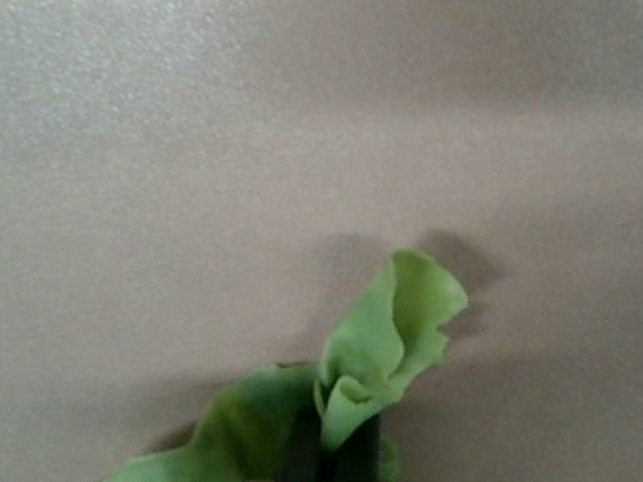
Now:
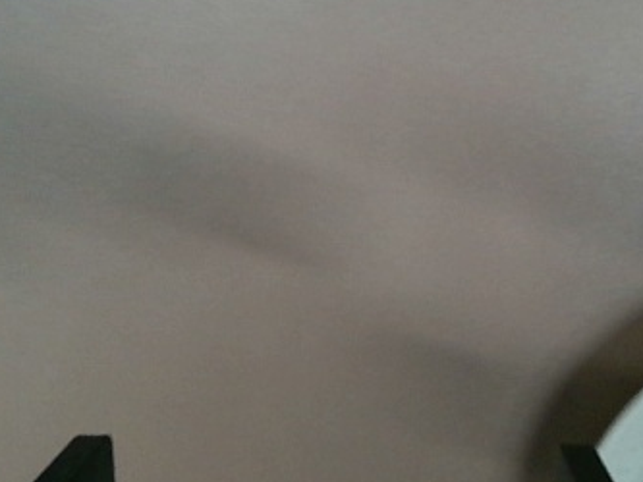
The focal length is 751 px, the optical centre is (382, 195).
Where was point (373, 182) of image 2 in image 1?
out of view
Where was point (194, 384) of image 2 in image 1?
out of view
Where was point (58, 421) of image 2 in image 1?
out of view
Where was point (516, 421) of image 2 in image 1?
out of view
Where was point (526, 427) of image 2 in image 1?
out of view
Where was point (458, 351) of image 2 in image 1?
out of view
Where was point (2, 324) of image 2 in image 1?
out of view
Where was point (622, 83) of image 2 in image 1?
out of view
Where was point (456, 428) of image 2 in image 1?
out of view
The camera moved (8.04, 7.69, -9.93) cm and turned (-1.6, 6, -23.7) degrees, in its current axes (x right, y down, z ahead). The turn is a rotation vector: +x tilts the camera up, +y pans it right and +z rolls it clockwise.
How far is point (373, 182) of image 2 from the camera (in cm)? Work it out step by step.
Match in image 1: out of view, so can't triangulate
Estimated depth ~ 26.2 cm
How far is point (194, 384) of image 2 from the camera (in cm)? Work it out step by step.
Match in image 1: out of view, so can't triangulate
Estimated depth ~ 28.2 cm
